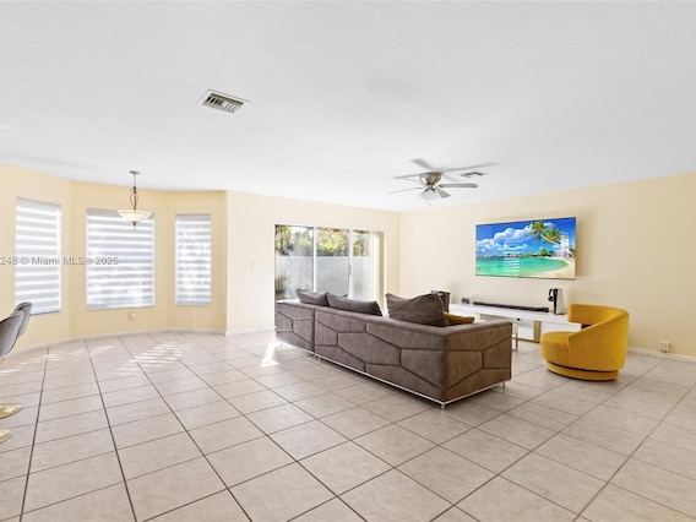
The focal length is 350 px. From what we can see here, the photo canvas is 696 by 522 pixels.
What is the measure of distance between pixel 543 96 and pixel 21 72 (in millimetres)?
3741

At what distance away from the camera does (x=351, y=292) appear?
27.3ft

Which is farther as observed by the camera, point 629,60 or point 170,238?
point 170,238

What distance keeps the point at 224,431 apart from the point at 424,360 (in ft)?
5.95

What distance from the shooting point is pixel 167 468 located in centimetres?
229

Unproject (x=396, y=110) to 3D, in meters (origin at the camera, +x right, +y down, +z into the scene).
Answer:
(0.41, -1.27, 2.96)

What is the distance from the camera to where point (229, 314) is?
6333 mm

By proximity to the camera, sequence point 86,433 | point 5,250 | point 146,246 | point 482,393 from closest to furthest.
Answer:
point 86,433 < point 482,393 < point 5,250 < point 146,246

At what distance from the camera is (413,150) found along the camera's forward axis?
3.97 meters

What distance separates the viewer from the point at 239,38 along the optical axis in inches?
80.3

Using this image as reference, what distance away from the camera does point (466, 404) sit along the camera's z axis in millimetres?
3331

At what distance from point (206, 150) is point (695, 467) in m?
5.07

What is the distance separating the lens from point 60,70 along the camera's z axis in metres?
2.40

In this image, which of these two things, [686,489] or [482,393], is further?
[482,393]

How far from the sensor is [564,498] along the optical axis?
2.00 metres

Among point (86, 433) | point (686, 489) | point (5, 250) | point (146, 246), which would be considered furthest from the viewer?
point (146, 246)

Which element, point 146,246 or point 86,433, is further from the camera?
point 146,246

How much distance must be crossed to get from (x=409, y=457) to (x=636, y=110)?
3.31m

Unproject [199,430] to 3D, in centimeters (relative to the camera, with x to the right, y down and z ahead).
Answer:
(-118, 135, 280)

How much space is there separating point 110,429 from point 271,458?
1.44m

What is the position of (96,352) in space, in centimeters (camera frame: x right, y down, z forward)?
(-364, 132, 512)

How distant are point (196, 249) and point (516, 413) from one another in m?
5.76

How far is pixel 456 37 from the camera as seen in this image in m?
1.99
